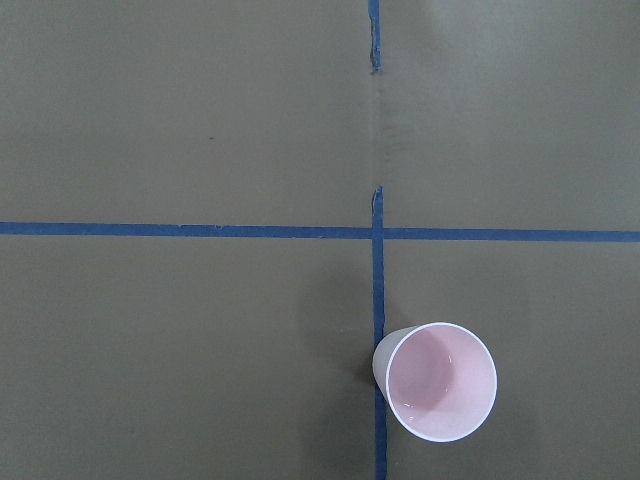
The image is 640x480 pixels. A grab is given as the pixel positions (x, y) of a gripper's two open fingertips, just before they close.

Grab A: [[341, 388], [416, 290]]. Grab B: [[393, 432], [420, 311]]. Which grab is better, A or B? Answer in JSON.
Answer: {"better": "B", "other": "slips"}

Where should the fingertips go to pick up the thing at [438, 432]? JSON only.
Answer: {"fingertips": [[404, 433], [451, 318]]}

